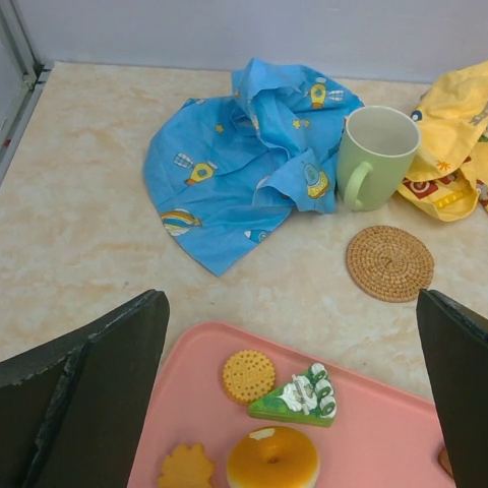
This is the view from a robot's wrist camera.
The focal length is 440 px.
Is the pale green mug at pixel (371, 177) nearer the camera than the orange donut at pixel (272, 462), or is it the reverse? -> the orange donut
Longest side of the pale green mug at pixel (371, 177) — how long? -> around 0.117 m
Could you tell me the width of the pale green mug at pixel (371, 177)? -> around 0.074 m
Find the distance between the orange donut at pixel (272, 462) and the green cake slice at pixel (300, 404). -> around 0.048 m
